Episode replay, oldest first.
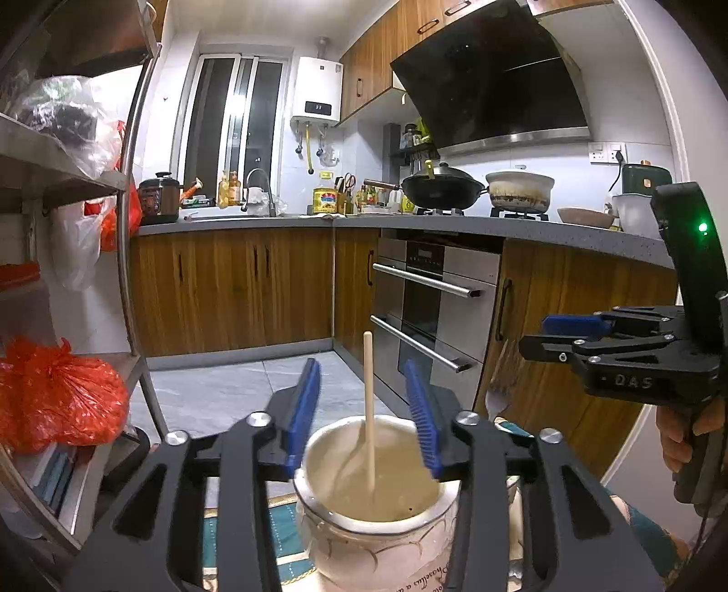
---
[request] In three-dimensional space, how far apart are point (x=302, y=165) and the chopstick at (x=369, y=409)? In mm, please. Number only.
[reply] 2031
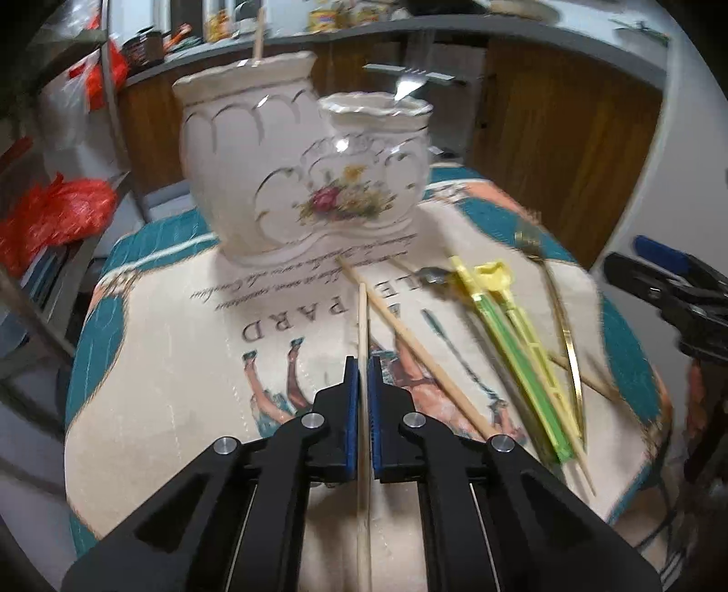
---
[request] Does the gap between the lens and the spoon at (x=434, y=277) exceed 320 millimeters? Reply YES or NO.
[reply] NO.
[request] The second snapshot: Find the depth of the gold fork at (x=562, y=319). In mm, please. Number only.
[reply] 161
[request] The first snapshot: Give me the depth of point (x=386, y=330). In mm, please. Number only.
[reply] 1112
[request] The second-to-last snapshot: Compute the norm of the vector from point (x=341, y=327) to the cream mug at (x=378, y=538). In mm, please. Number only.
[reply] 1470
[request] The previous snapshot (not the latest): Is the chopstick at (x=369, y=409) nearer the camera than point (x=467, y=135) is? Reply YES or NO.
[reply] YES.
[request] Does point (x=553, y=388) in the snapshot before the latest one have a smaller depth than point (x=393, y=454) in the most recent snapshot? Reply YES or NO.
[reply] NO.
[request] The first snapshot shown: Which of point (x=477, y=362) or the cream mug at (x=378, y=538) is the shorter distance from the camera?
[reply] cream mug at (x=378, y=538)
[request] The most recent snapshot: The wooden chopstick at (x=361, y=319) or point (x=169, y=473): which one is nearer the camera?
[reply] point (x=169, y=473)
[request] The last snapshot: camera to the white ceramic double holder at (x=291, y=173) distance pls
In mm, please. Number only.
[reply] 136
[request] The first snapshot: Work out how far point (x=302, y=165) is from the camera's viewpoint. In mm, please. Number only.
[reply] 1851
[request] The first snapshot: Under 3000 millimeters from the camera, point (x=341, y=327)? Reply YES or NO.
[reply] YES.
